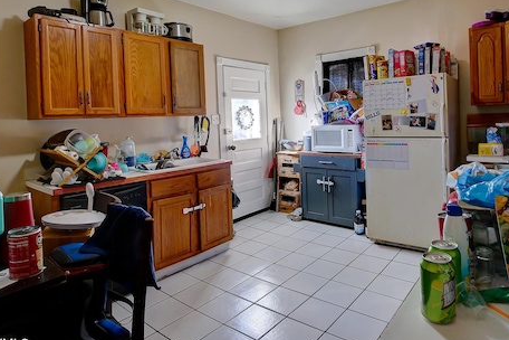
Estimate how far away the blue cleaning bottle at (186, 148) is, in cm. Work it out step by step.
Edge pixels: (185, 135), (185, 158)
Real size ≈ 25.9 cm
Size in the image = 158 − 135 = 23 px
Focal length ≈ 320 px
Distance from the camera = focal length × real size ÷ size in the image = 320 × 25.9 ÷ 23 = 360.3 cm
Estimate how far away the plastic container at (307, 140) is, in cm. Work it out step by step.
Edge pixels: (307, 130), (307, 151)
Real size ≈ 28.6 cm
Size in the image = 151 − 130 = 21 px
Distance from the camera = focal length × real size ÷ size in the image = 320 × 28.6 ÷ 21 = 435.8 cm
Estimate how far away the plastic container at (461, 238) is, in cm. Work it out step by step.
Edge pixels: (461, 206), (462, 280)
Real size ≈ 22.4 cm
Size in the image = √((462 − 461)² + (280 − 206)²) = 74 px
Distance from the camera = focal length × real size ÷ size in the image = 320 × 22.4 ÷ 74 = 96.9 cm
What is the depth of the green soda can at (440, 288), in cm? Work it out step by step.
Edge pixels: (437, 251), (439, 324)
Real size ≈ 18.0 cm
Size in the image = √((439 − 437)² + (324 − 251)²) = 73 px
Distance from the camera = focal length × real size ÷ size in the image = 320 × 18.0 ÷ 73 = 78.9 cm
